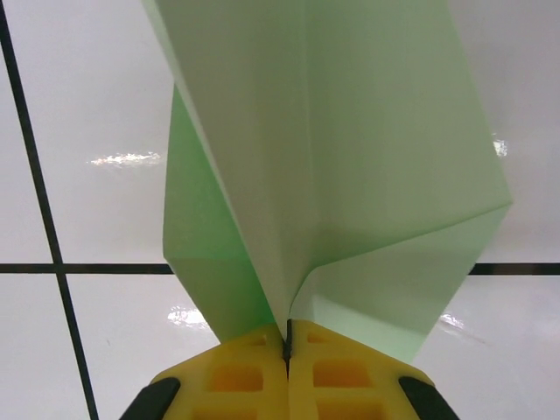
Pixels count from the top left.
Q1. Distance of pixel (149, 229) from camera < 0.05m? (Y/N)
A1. N

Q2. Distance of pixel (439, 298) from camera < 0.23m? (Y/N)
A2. Y

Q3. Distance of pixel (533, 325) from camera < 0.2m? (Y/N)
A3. Y

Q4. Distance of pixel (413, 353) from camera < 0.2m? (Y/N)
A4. Y

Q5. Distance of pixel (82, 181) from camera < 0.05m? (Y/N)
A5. N

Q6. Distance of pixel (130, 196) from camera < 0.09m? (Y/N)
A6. N

